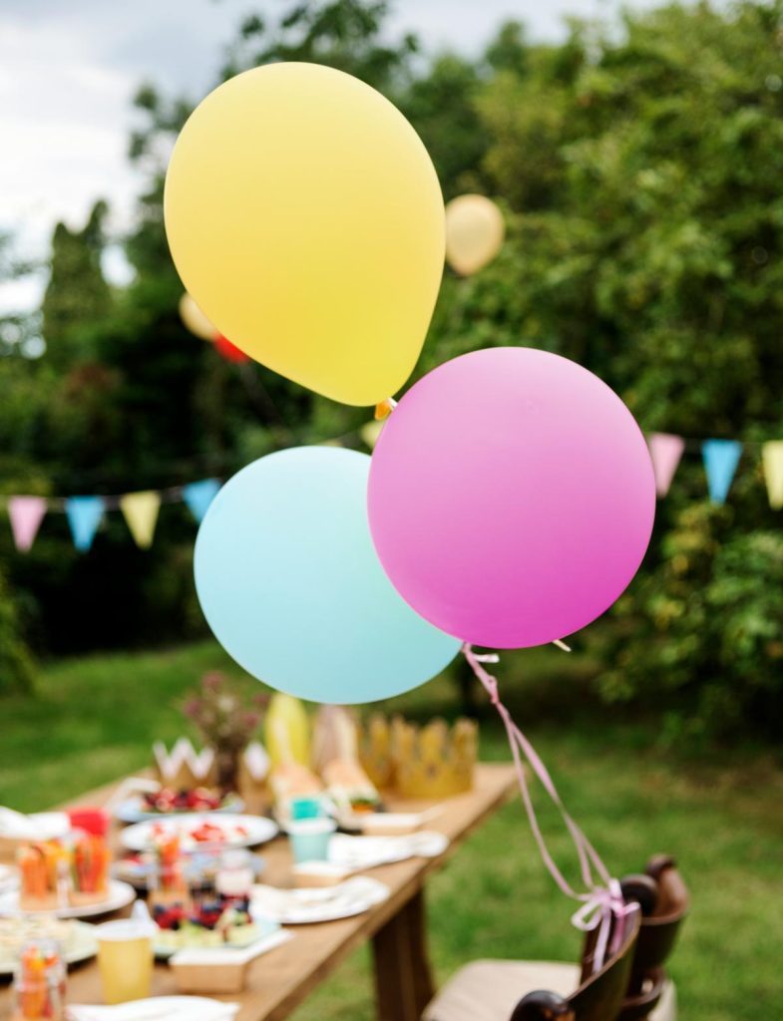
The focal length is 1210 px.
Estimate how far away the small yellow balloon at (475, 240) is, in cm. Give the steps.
Edges: (469, 194), (469, 276)
Real size ~ 37.3 cm
Size in pixels = 276 - 194 = 82 px
Distance from the camera = focal length * real size / size in pixels = 1210 * 37.3 / 82 = 550.4 cm
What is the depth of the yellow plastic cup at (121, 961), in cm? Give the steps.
Edges: (124, 919), (124, 1002)
Real size ~ 13.3 cm
Size in pixels = 1002 - 919 = 83 px
Distance from the camera = focal length * real size / size in pixels = 1210 * 13.3 / 83 = 193.9 cm
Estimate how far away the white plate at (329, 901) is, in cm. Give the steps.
Edges: (252, 905), (389, 894)
Real size ~ 27.2 cm
Size in pixels = sqrt((389 - 252)**2 + (905 - 894)**2) = 137 px
Distance from the camera = focal length * real size / size in pixels = 1210 * 27.2 / 137 = 240.2 cm
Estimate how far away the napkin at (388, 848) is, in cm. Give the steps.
Edges: (328, 852), (446, 849)
Real size ~ 26.6 cm
Size in pixels = sqrt((446 - 328)**2 + (852 - 849)**2) = 118 px
Distance from the camera = focal length * real size / size in pixels = 1210 * 26.6 / 118 = 272.8 cm
